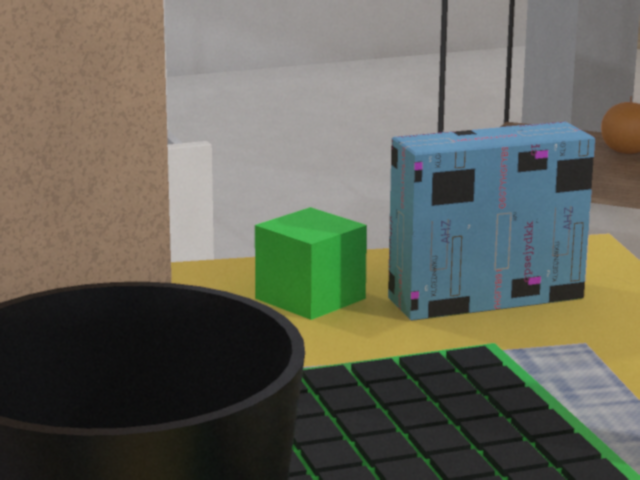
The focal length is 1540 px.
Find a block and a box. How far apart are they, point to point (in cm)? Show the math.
Block: pixel (310, 262), depth ≈ 64.3 cm
Box: pixel (489, 218), depth ≈ 64.7 cm
Difference in the image plane ≈ 7.7 cm
Depth difference = 64.7 - 64.3 = 0.4 cm
Distance = sqrt(difference in the image plane^2 + depth difference^2) = sqrt(7.7^2 + 0.4^2) = 7.7 cm
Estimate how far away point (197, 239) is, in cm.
138.1
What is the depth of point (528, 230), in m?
0.655
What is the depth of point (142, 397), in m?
0.402
